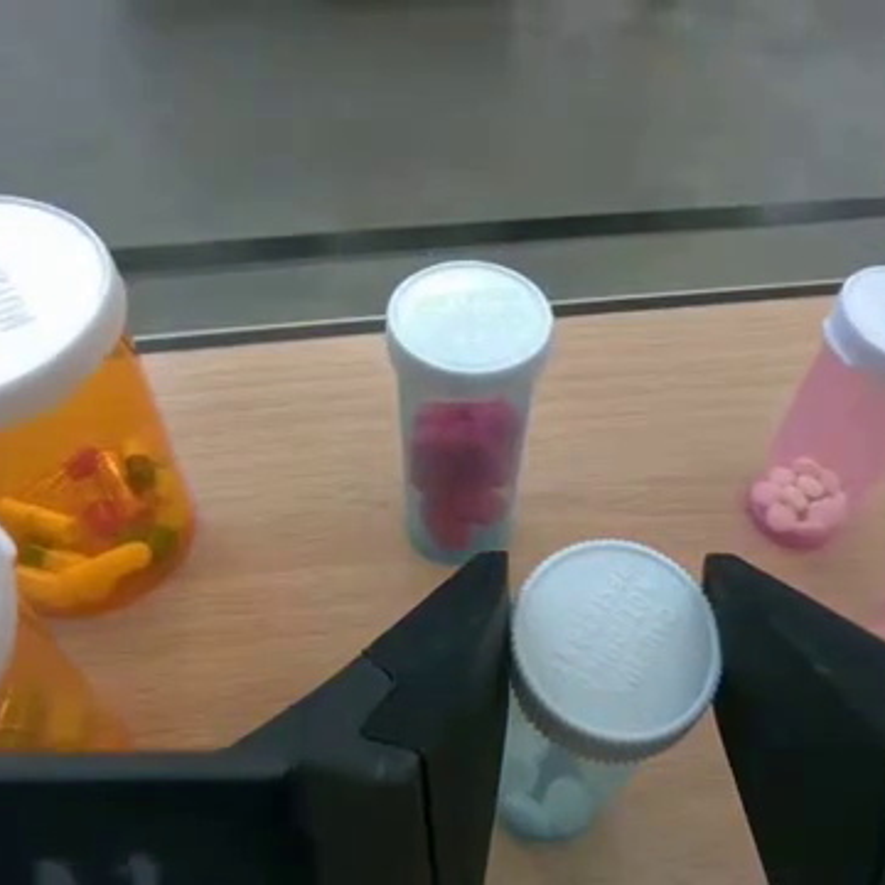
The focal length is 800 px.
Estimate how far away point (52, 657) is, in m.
0.12
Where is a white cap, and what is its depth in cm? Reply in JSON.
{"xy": [601, 652], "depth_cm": 9.4}
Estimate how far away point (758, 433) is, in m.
0.20
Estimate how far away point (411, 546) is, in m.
0.17
